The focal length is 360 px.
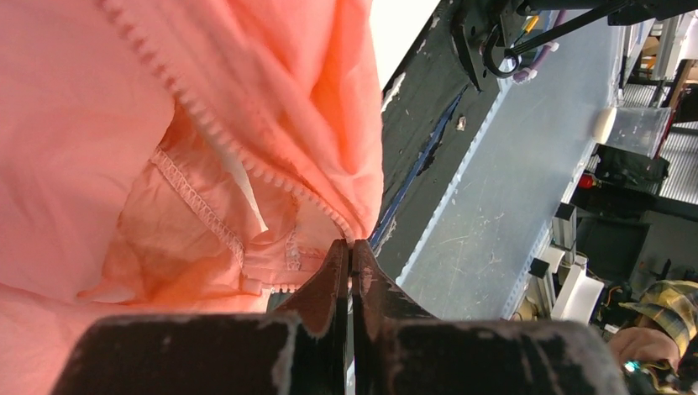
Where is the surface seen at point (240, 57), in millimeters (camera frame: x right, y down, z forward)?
(-38, -49, 128)

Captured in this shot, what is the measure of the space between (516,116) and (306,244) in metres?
0.302

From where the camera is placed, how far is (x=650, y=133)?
589 mm

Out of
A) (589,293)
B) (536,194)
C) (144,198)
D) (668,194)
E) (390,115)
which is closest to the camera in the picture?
(144,198)

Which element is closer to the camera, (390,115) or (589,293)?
(390,115)

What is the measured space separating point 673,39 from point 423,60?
1.137m

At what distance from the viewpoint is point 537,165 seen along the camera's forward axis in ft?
1.530

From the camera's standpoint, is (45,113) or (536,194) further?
(536,194)

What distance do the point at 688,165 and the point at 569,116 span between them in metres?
3.691

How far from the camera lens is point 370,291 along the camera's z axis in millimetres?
90

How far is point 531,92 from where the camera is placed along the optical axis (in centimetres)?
37.4

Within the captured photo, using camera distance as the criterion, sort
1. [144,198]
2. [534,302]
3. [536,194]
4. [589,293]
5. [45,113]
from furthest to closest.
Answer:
[589,293], [534,302], [536,194], [144,198], [45,113]

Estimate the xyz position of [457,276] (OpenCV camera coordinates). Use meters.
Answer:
(0.112, 0.082, 0.371)

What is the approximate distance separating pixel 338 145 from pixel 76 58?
86 mm

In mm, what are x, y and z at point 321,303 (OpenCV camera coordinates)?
(-6, 24, 82)

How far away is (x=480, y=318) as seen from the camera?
1.569 feet

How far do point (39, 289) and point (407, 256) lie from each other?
0.720 ft

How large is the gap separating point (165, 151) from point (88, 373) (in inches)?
4.73

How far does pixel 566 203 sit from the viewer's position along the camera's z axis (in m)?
0.673

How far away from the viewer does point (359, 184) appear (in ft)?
0.468

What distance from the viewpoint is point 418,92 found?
9.17 inches

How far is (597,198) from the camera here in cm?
332.2
